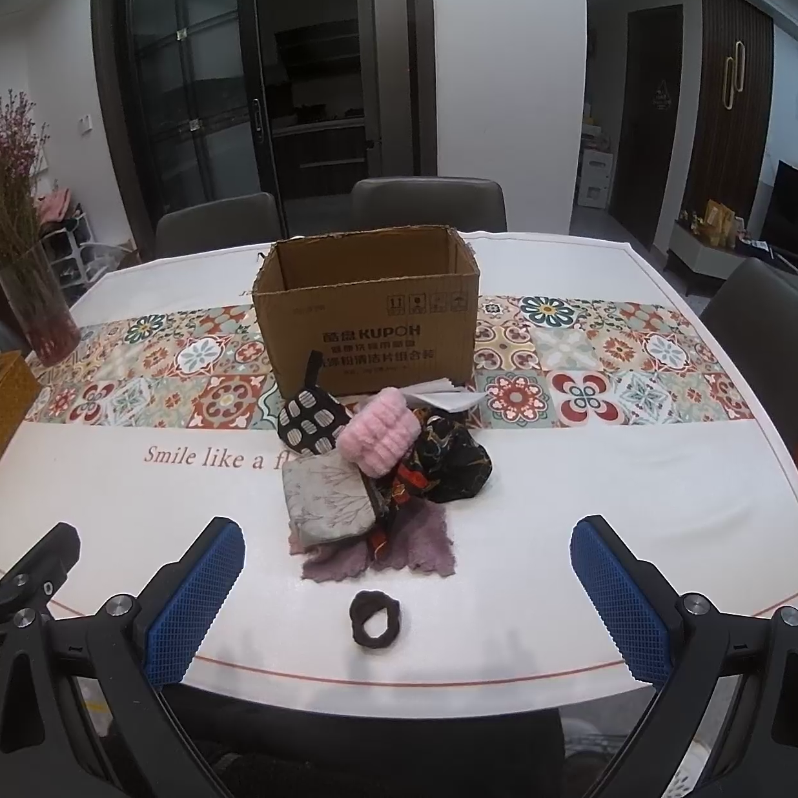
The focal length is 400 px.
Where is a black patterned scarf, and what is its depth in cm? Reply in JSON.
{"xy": [454, 460], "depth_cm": 35.7}
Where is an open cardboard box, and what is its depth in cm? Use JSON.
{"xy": [367, 311], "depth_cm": 39.7}
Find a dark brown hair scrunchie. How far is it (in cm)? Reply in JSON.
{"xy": [376, 621], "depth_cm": 29.6}
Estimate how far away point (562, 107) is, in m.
1.173
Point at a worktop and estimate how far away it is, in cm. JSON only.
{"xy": [628, 476], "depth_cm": 38.3}
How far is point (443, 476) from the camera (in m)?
0.374
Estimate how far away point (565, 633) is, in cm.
27.7
